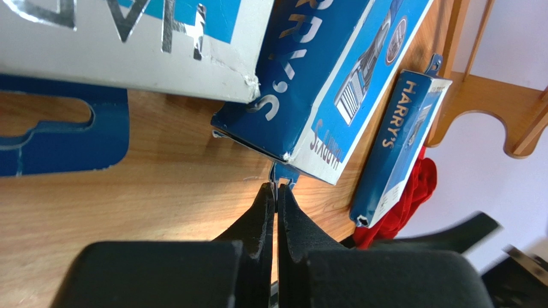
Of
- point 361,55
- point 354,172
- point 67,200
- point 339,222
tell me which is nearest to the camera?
point 67,200

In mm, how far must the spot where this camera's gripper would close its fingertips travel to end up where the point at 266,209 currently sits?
44

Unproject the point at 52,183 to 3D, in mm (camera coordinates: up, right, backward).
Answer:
(-8, -70, -85)

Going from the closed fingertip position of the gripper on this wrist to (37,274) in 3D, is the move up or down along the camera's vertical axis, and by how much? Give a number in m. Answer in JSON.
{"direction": "down", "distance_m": 0.021}

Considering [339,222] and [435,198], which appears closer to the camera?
[339,222]

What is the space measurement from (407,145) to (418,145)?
48 millimetres

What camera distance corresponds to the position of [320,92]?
0.341 feet

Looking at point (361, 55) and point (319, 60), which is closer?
point (319, 60)

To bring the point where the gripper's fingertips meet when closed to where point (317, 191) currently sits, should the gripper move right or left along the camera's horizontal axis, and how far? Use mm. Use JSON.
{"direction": "right", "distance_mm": 37}

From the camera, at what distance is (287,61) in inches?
4.08

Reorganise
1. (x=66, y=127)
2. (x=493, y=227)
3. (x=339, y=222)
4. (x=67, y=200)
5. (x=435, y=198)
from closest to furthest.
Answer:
(x=66, y=127)
(x=67, y=200)
(x=493, y=227)
(x=339, y=222)
(x=435, y=198)

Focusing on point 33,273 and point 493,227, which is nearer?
point 33,273

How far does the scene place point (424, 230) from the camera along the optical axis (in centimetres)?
73.8

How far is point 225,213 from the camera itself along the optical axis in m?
0.16

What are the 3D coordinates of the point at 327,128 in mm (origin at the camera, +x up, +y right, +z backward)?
(13, 22, -126)

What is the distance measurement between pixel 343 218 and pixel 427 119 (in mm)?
173

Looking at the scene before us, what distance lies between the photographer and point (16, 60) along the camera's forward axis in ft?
0.14

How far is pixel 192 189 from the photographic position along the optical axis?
0.436 ft

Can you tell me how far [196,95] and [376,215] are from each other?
0.33 metres

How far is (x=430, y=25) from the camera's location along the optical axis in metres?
0.32

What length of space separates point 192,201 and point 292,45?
0.09 m

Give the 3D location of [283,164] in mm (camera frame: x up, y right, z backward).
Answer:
(-3, 2, -113)

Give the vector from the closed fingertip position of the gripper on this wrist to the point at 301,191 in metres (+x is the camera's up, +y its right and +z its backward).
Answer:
(-0.010, 0.020, -0.080)

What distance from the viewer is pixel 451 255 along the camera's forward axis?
3.3cm

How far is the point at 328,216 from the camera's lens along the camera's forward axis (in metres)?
0.32

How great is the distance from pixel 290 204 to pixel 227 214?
65mm

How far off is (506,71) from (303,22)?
0.75 meters
